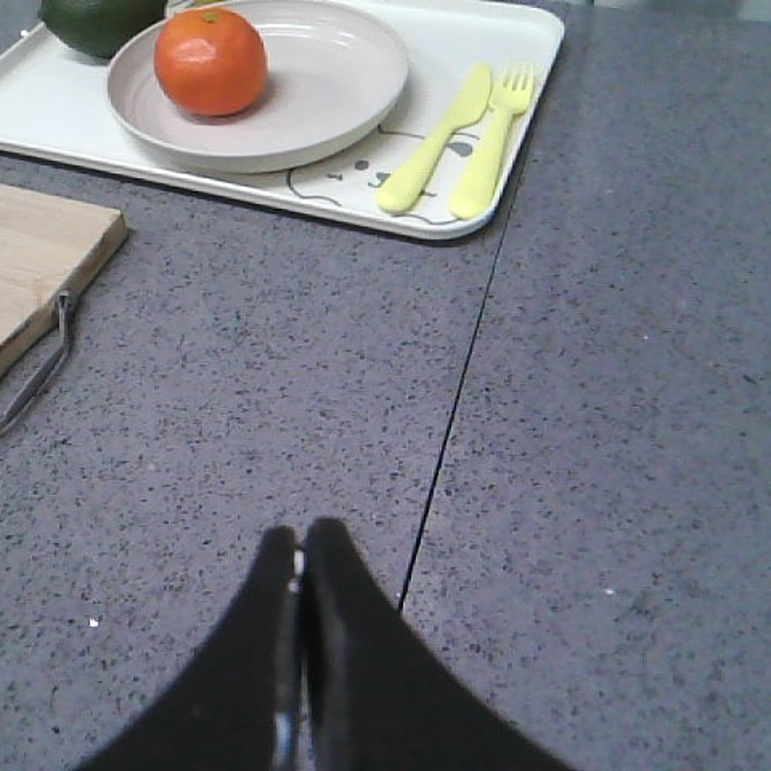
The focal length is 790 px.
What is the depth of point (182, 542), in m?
0.326
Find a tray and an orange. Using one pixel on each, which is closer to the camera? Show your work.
Tray: at (37, 103), depth ≈ 55.2 cm
Orange: at (209, 55), depth ≈ 48.1 cm
Comparison: 48.1 < 55.2
Answer: orange
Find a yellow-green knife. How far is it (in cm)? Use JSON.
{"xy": [397, 193], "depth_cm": 45.4}
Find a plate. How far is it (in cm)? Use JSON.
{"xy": [338, 63], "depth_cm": 56.3}
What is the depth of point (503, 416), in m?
0.358
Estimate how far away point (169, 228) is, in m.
0.461
